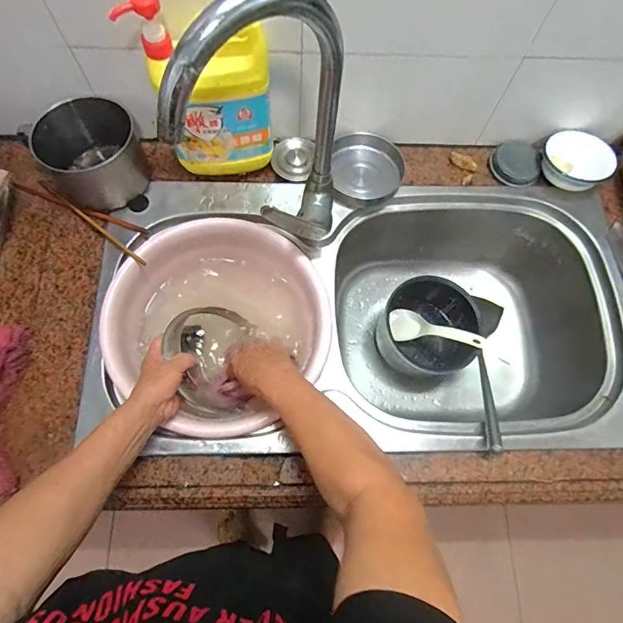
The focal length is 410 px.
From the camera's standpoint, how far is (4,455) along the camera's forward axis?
1.635ft

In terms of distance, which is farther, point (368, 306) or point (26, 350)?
point (368, 306)

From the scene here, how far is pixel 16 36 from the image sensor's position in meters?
0.808

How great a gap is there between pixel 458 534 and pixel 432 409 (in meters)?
0.858

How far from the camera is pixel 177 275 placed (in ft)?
2.204

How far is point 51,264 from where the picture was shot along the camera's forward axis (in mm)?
610

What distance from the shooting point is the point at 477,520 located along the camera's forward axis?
132.5cm

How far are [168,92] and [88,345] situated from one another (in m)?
0.376

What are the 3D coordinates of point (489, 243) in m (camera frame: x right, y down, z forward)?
(0.332, -0.126, 0.772)

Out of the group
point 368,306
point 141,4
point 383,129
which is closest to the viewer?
point 141,4

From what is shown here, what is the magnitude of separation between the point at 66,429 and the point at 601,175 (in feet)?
2.932

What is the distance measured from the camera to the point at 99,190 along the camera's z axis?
593 mm

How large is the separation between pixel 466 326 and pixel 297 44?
1.722 ft

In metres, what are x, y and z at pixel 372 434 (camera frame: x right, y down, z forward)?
(0.082, 0.167, 0.538)

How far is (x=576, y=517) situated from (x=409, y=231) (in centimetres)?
115.0

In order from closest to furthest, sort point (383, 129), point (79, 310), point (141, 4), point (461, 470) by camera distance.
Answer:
point (141, 4) < point (461, 470) < point (79, 310) < point (383, 129)

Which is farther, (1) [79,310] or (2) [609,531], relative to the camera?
(2) [609,531]

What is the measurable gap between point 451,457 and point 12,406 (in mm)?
594

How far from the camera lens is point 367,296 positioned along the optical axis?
0.824m

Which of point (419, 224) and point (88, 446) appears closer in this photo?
point (88, 446)

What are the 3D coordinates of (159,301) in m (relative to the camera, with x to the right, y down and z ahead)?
(-0.249, -0.015, 0.666)

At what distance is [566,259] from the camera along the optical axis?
713 millimetres

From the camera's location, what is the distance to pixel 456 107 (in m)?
0.674
